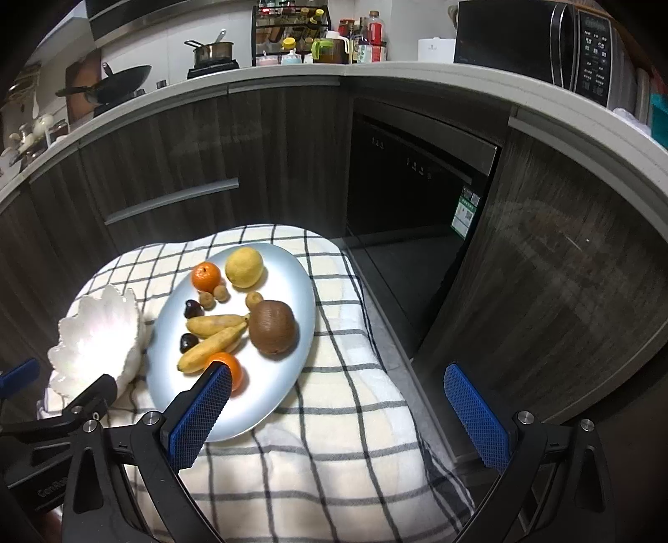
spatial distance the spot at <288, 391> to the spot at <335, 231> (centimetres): 91.1
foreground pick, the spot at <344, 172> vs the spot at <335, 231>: spot at <344, 172>
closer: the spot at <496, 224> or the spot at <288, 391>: spot at <288, 391>
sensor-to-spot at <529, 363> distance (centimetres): 30.3
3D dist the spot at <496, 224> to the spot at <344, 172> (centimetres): 70.0
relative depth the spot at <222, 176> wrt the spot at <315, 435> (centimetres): 52.7
